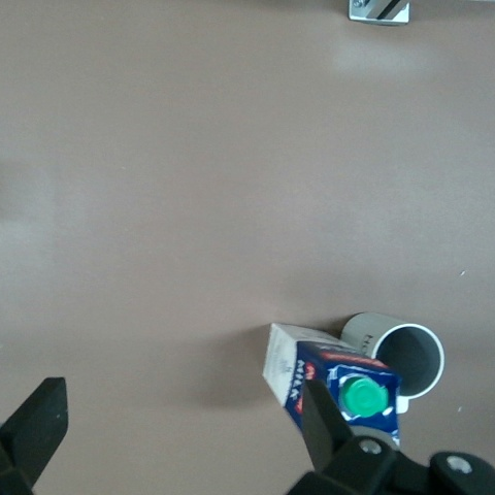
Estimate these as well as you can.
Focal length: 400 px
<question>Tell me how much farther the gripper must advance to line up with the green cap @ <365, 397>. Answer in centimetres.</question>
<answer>The green cap @ <365, 397>: 15.2 centimetres.</answer>
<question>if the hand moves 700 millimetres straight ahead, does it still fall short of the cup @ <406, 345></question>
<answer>No</answer>
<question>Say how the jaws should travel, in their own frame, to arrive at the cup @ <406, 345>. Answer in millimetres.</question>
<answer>The TCP reaches the cup @ <406, 345> after a tool-frame translation of 256 millimetres to the right, 84 millimetres down and 327 millimetres forward.</answer>
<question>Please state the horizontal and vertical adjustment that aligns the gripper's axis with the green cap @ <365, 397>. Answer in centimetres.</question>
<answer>It's 13.6 centimetres to the right and 6.9 centimetres down in the gripper's frame.</answer>
